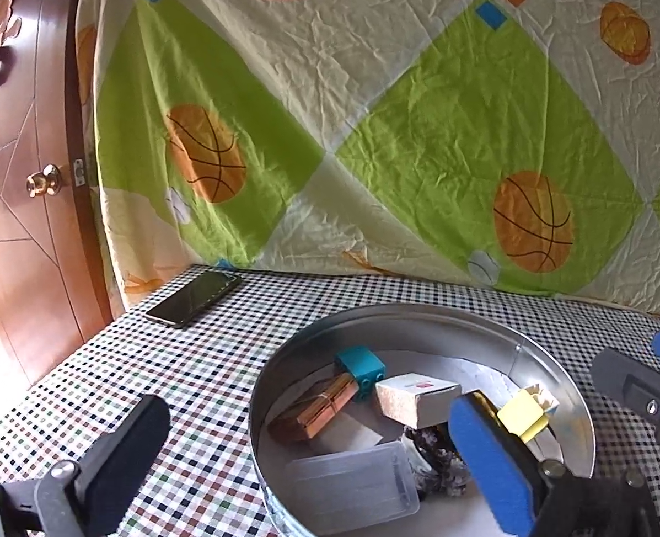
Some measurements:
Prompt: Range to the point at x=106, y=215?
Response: The depth is 51.5 cm.

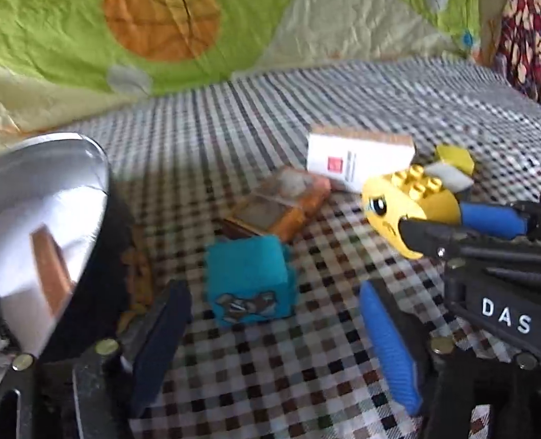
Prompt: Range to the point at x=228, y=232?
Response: The depth is 19.9 cm.

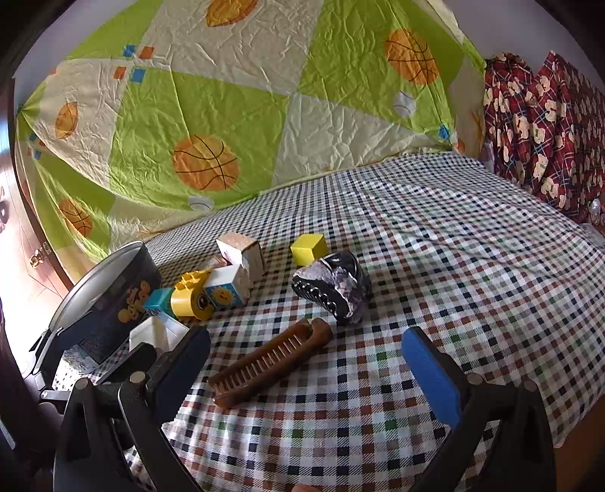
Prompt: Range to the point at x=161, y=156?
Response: The depth is 44.0 cm.

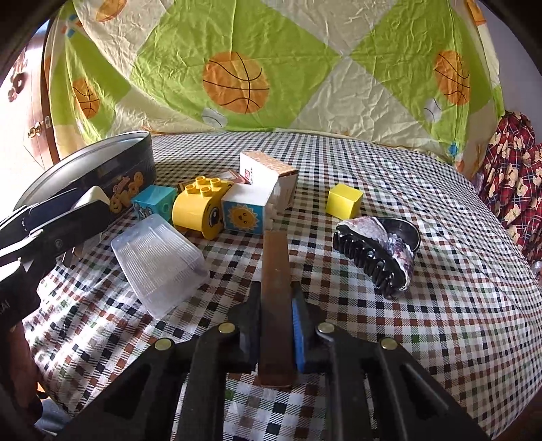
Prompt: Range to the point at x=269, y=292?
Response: The depth is 10.5 cm.

